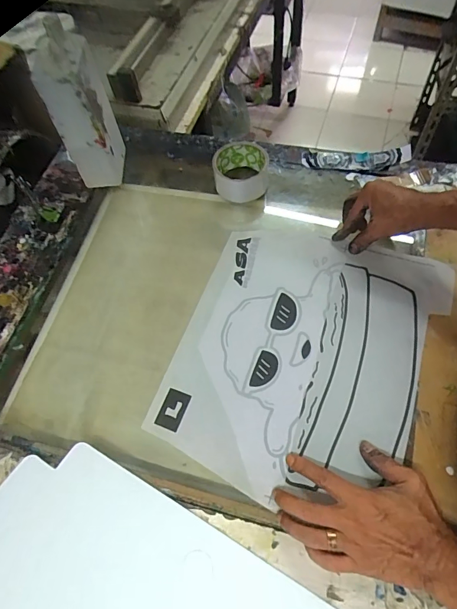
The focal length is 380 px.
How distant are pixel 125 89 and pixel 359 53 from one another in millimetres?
2033

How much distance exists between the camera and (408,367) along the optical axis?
472 millimetres

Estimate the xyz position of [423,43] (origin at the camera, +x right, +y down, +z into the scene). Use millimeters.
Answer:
(982, -1316, 1894)

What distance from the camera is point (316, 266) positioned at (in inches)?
21.32

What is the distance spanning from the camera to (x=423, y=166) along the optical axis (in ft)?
1.99

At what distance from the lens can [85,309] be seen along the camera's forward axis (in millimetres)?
558

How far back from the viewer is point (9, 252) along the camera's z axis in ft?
1.88

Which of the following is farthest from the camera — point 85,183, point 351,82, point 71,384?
point 351,82

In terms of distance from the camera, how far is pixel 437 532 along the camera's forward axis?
1.165 ft

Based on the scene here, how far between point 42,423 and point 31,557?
153mm

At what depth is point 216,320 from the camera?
51.2 cm

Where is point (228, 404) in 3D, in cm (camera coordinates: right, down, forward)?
(0.0, 12.3, 46.1)

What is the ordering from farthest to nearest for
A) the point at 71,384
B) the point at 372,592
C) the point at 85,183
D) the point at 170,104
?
1. the point at 170,104
2. the point at 85,183
3. the point at 71,384
4. the point at 372,592

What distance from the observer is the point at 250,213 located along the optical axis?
0.64m

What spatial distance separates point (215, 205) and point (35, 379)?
1.270 ft

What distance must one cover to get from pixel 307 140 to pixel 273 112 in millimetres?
346

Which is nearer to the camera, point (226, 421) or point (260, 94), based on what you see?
point (226, 421)

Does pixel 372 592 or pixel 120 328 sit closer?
pixel 372 592

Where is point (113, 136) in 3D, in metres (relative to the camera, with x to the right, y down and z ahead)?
(-0.184, -0.267, 0.597)

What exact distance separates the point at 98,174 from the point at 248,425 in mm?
448

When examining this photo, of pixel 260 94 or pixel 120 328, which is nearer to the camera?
pixel 120 328

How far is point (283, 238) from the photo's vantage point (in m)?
0.57

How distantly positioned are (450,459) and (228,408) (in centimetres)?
25.5
